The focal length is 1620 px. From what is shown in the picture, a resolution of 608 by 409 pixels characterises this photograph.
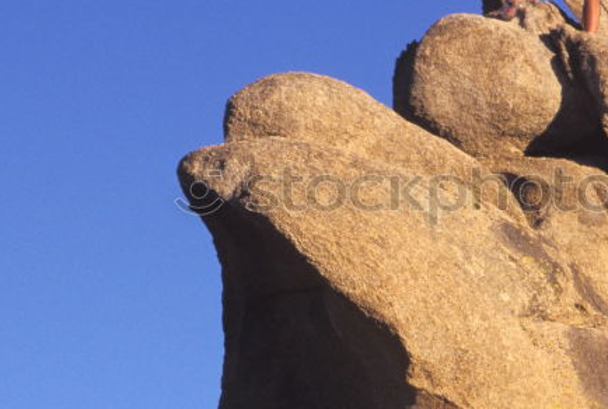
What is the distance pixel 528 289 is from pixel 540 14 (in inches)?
249

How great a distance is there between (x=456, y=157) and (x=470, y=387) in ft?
15.7

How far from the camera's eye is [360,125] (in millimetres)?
21181

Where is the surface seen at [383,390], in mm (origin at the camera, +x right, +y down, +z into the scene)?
(901, 2113, 18445)

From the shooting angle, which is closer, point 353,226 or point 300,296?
point 353,226

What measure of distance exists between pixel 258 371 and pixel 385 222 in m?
4.85

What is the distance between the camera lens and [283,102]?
2111 centimetres

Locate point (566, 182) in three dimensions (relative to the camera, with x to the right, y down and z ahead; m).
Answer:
(3.46, -0.29, 21.19)

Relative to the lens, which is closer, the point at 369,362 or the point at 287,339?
the point at 369,362

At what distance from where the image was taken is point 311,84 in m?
21.3

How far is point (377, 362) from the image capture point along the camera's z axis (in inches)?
720

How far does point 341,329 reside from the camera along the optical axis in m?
18.8

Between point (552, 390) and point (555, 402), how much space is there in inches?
5.6

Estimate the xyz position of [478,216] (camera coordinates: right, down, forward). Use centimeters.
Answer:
(204, 14, 1889)

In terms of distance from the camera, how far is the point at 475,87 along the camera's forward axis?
73.6ft

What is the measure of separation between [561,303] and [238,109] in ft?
17.2

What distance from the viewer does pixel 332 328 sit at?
67.5ft

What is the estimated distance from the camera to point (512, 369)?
1772 centimetres

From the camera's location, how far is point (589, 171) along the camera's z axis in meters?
21.3

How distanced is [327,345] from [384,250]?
350cm

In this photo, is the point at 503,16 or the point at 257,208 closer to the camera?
the point at 257,208
